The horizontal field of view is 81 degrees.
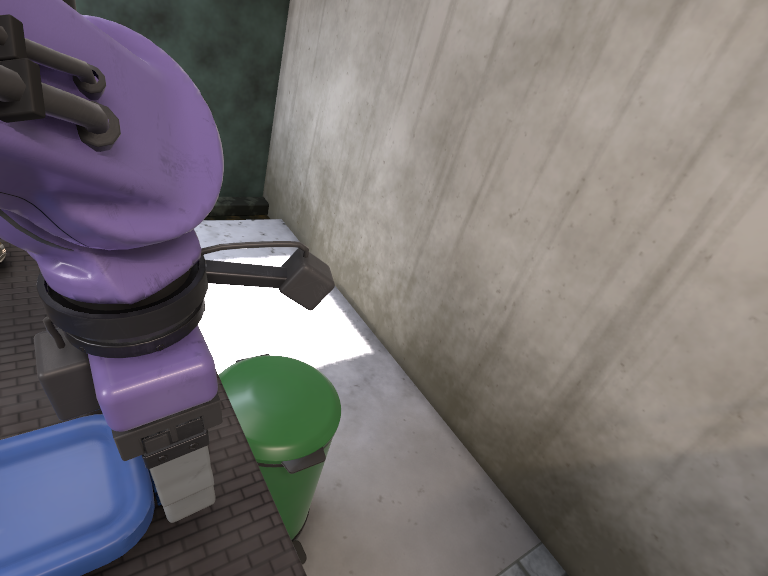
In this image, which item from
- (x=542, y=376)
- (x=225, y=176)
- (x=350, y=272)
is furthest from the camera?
(x=225, y=176)

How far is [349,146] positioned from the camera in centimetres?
165.7

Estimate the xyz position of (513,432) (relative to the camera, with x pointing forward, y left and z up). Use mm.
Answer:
(1197, -342, -382)

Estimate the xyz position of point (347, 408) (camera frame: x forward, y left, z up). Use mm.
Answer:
(1350, 109, -359)

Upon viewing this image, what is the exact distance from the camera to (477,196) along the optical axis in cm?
120.0

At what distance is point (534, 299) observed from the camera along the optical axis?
1.09m

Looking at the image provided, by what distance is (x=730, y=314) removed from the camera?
2.559 ft

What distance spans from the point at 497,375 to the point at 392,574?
53.6cm

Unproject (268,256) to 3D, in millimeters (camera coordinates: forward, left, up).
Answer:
(1904, 485, 132)

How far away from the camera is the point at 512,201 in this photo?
111.3 cm

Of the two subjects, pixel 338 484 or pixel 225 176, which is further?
pixel 225 176

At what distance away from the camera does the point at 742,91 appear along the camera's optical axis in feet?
2.40

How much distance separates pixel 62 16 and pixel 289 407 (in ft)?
2.46

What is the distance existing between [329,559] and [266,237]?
54.37 inches

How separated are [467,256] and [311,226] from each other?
3.002ft

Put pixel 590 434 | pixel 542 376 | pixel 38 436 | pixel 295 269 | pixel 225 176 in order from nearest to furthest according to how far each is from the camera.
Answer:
pixel 295 269 → pixel 38 436 → pixel 590 434 → pixel 542 376 → pixel 225 176

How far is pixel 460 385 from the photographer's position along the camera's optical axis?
1.34 meters

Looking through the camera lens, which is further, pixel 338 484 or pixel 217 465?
pixel 338 484

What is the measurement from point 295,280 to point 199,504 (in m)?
0.16

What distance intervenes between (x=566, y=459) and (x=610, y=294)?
1.369ft

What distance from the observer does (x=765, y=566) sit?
2.567 ft

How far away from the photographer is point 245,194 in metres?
2.30
